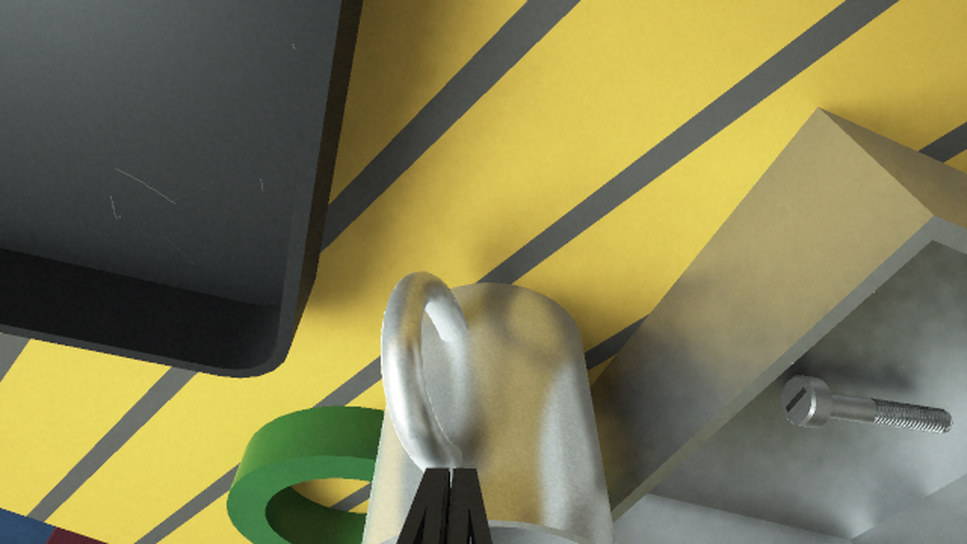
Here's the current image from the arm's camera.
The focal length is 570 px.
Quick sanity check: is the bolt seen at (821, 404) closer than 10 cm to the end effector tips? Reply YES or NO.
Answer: NO.
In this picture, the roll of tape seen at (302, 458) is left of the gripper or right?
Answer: left
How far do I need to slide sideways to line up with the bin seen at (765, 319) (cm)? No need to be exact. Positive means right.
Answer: 8
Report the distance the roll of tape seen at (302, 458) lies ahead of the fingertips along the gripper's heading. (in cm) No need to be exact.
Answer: 6
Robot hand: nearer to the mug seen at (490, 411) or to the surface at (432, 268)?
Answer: mug seen at (490, 411)
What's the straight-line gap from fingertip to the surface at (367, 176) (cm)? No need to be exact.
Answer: 9
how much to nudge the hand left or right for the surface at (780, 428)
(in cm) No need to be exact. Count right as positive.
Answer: 13
